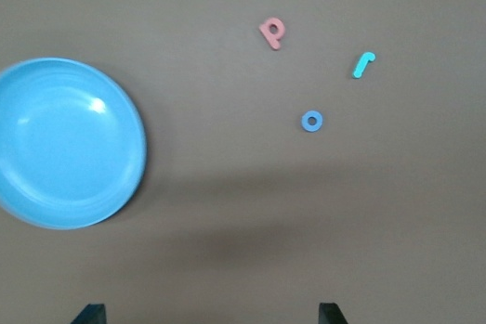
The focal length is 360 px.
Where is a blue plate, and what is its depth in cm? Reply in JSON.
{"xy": [57, 143], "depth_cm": 43.0}
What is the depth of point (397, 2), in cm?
41.4
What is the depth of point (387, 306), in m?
0.49
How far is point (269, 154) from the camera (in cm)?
44.4
